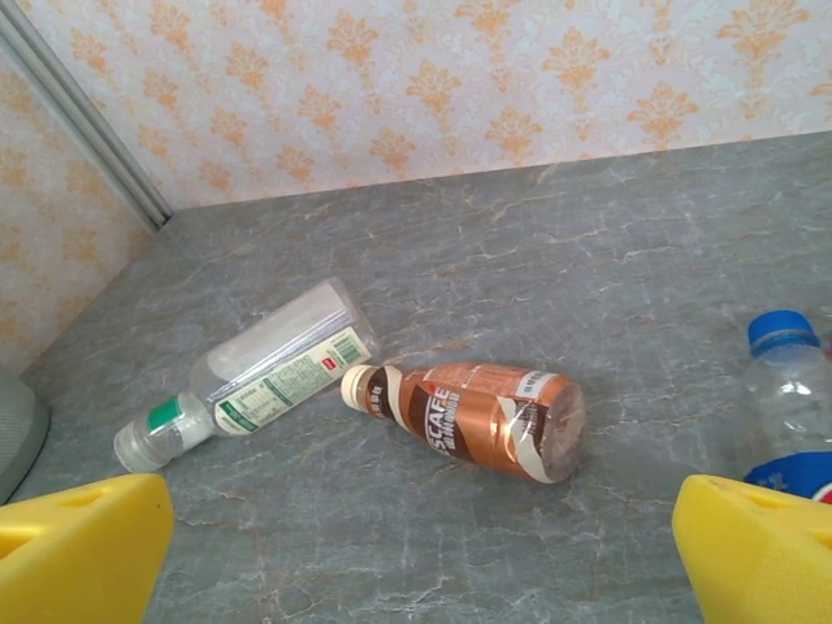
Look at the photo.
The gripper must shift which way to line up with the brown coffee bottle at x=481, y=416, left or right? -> In the photo, the brown coffee bottle at x=481, y=416 is found to the right of the gripper.
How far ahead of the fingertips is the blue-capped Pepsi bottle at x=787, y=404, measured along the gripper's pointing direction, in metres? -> The approach-axis offset between the TCP and the blue-capped Pepsi bottle at x=787, y=404 is 0.131 m.
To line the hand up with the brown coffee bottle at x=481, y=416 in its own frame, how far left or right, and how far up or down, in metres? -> To line the gripper up with the brown coffee bottle at x=481, y=416 in its own frame, it should move 0.032 m right and 0.099 m down.
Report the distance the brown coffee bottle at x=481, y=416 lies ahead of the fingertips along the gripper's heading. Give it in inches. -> Projected onto the approach axis, the distance from the fingertips to the brown coffee bottle at x=481, y=416 comes to 5.9 in.
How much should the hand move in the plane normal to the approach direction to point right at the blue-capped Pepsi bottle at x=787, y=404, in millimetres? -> To line the gripper up with the blue-capped Pepsi bottle at x=787, y=404 in its own frame, it should move 178 mm right and 77 mm down.
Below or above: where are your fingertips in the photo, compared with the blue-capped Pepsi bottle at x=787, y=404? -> In the photo, the fingertips are below the blue-capped Pepsi bottle at x=787, y=404.
